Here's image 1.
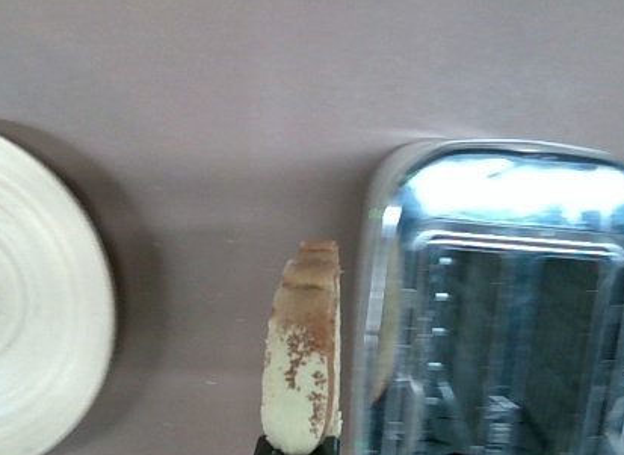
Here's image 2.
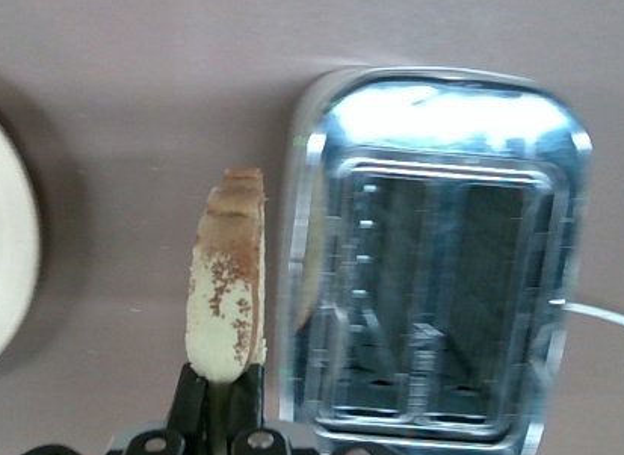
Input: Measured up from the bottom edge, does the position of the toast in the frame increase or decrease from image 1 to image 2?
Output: Increase
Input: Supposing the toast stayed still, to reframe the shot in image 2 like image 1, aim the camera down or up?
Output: Up
